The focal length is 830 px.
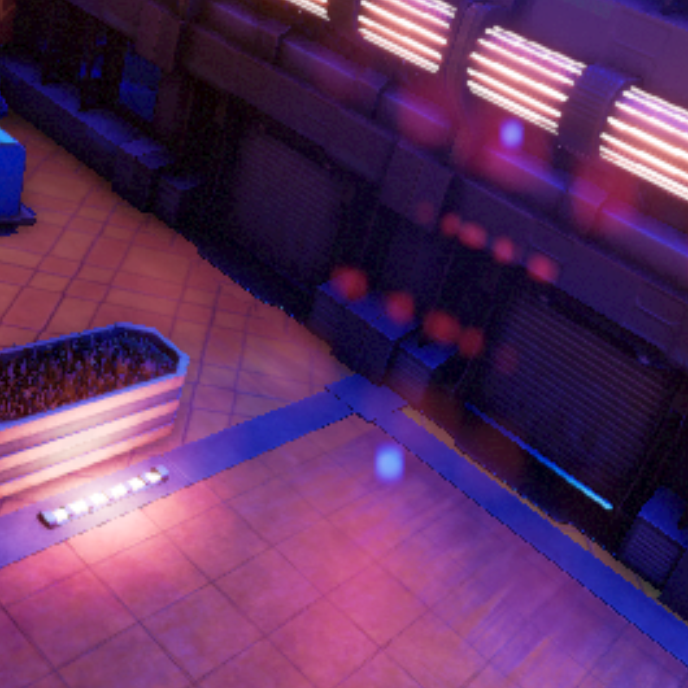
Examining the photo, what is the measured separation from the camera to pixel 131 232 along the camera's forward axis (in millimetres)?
12596

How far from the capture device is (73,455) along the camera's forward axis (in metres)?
8.08

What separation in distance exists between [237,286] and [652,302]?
19.9 ft

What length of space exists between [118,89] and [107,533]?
9.03m

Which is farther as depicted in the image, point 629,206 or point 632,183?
point 629,206

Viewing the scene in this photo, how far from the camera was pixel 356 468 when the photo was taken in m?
9.31

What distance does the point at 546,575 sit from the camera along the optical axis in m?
8.60

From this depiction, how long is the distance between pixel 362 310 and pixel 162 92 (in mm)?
5222

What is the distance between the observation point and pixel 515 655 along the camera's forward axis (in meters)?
7.62

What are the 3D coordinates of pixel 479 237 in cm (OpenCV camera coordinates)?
(158, -124, 932)

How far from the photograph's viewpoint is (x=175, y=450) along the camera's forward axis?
28.9 feet

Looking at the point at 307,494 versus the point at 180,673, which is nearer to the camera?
the point at 180,673

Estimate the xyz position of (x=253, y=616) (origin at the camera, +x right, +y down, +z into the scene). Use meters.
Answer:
(-0.70, 2.24, 7.35)

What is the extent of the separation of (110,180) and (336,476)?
7.21 m

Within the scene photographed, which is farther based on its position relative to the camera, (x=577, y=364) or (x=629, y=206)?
(x=577, y=364)

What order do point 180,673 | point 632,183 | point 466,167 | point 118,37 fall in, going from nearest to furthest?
point 180,673
point 632,183
point 466,167
point 118,37

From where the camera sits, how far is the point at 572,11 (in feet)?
26.1

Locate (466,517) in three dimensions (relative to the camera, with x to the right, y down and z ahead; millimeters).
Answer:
(1369, 1842, 9050)

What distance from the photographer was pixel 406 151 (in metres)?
9.58

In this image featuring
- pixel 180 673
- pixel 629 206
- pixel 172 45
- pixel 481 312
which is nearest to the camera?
pixel 180 673

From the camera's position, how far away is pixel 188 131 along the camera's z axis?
12.6 metres

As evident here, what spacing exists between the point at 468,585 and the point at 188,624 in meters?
2.68

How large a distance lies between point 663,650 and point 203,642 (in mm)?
4407
